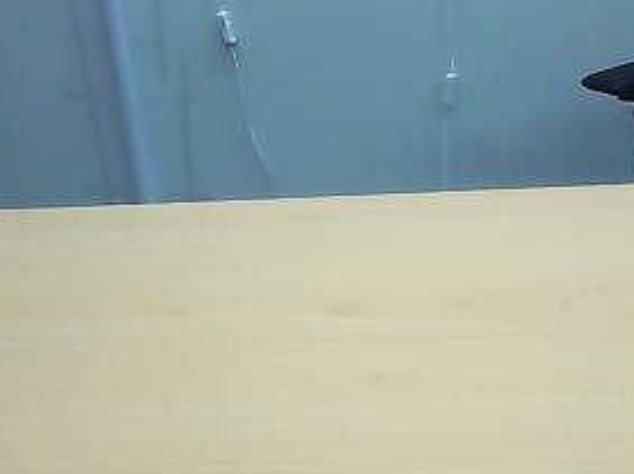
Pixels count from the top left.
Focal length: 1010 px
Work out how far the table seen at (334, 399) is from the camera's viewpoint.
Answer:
The depth is 0.474 meters.
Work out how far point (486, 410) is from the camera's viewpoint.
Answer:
The depth is 0.452 meters.
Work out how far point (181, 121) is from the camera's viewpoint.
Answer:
The depth is 1.975 meters.
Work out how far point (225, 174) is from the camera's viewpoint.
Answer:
The depth is 2.008 meters.
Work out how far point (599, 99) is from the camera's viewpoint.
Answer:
The depth is 1.840 meters.
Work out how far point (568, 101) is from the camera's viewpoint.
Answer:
The depth is 1.849 meters.
